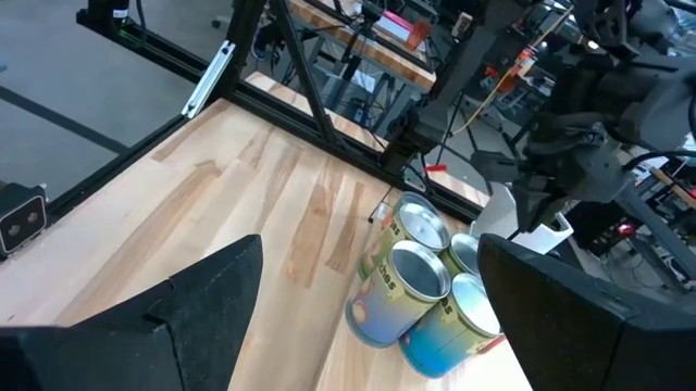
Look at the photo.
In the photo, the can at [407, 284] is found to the right of the gripper.
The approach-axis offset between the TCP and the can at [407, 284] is 17.7 centimeters.
